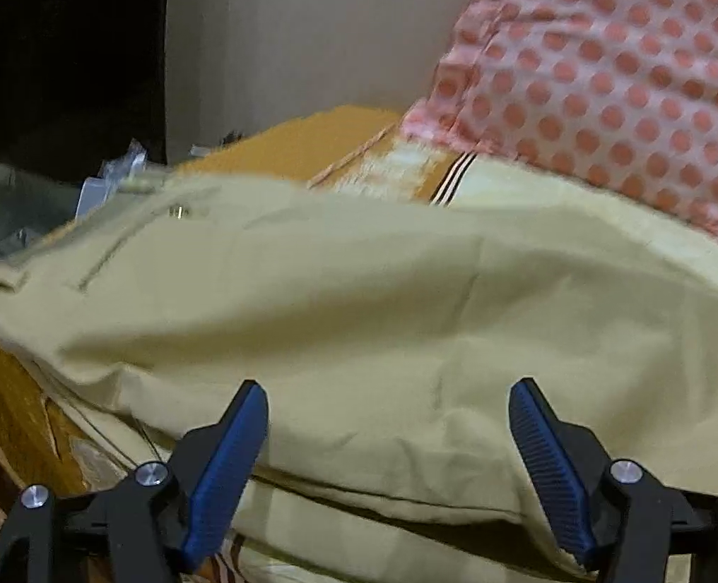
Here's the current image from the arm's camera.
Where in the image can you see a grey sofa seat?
There isn't a grey sofa seat in this view.
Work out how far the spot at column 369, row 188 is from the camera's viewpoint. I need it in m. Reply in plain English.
The estimated depth of the spot at column 369, row 188 from the camera is 0.350 metres.
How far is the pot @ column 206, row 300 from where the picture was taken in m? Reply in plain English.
This photo doesn't show any pot.
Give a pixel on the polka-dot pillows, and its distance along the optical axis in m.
column 639, row 51, 0.355 metres
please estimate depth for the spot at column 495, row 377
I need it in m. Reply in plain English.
The range from the camera to the spot at column 495, row 377 is 0.164 metres.
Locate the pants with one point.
column 427, row 341
